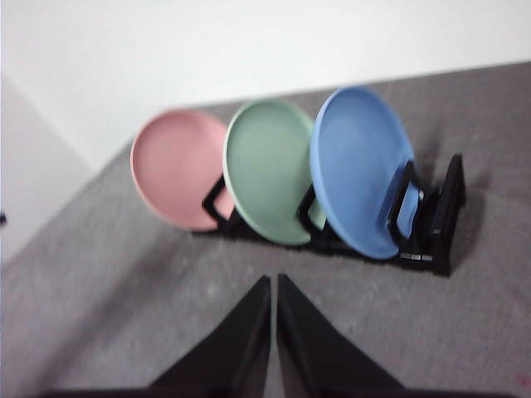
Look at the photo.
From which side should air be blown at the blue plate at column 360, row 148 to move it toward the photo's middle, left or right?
right
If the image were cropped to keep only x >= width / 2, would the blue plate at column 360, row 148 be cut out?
no
